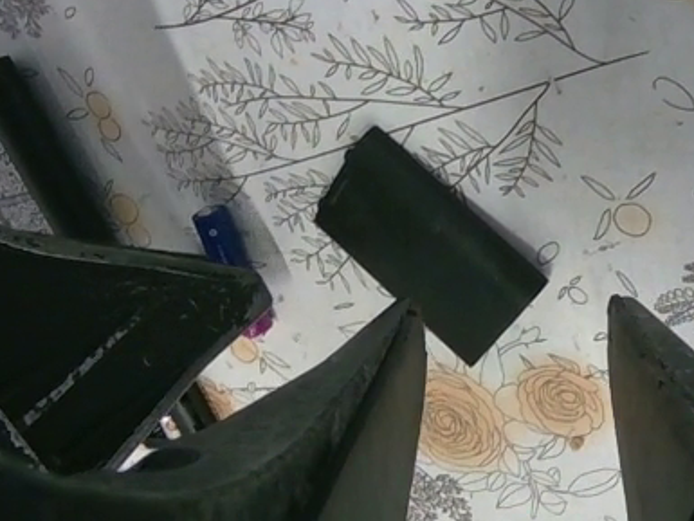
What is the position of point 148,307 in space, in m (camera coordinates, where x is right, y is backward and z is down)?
(-0.049, -0.216, 0.012)

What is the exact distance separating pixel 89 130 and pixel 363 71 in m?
0.109

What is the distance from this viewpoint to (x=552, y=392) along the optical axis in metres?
0.220

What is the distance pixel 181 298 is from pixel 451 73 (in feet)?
0.309

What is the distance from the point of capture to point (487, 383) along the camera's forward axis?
23.1 cm

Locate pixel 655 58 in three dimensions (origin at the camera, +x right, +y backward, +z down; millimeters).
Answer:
(66, -158, -44)

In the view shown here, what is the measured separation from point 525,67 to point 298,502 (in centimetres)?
13.1

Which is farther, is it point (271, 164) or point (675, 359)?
point (271, 164)

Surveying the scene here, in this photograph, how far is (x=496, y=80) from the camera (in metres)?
0.182

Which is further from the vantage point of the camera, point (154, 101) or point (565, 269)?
point (154, 101)

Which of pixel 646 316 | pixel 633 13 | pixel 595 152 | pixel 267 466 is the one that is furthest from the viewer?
pixel 595 152

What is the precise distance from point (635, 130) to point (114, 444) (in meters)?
0.144

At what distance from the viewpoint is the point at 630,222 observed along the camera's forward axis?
0.592 ft

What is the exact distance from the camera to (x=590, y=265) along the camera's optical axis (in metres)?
0.192

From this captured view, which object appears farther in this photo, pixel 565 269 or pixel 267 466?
pixel 565 269

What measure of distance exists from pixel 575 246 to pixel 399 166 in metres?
0.050

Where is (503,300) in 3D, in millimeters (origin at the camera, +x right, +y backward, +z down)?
(41, -199, 10)

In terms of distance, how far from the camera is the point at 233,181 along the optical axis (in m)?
0.246

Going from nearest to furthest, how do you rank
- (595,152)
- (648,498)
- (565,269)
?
(648,498) → (595,152) → (565,269)

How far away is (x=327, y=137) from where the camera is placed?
0.219 m

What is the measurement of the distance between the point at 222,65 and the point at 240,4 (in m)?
0.020

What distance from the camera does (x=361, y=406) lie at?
96 mm

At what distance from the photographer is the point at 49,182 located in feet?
0.895
